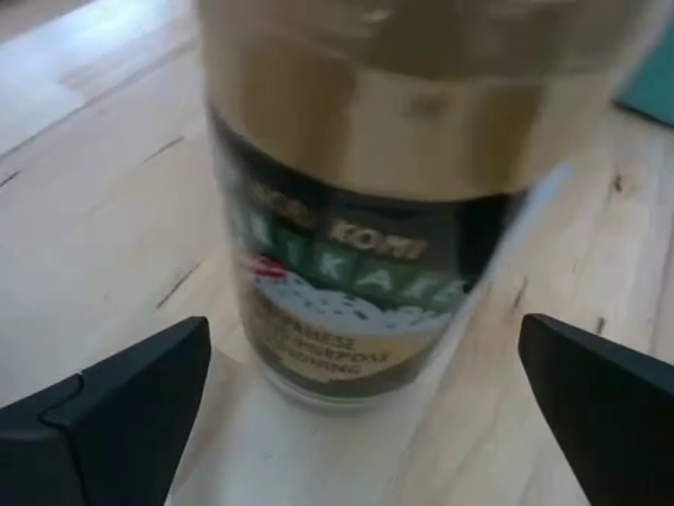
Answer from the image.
[request] The point at (360, 267) is how far from the camera? Tell me briefly.
[reply] Estimated at 6.6 centimeters.
[request] The point at (122, 340) is how far from the camera? Tell me briefly.
[reply] Estimated at 13.1 centimeters.
[request] The point at (605, 350) is how far from the camera? Tell me briefly.
[reply] Estimated at 8.5 centimeters.
[request] The point at (277, 472) is how far from the camera? Tell me briefly.
[reply] Estimated at 11.4 centimeters.
[request] The point at (10, 332) is how far from the camera? Tell me briefly.
[reply] Estimated at 12.9 centimeters.
[request] The point at (41, 412) is how far from the camera? Tell me briefly.
[reply] Estimated at 6.0 centimeters.
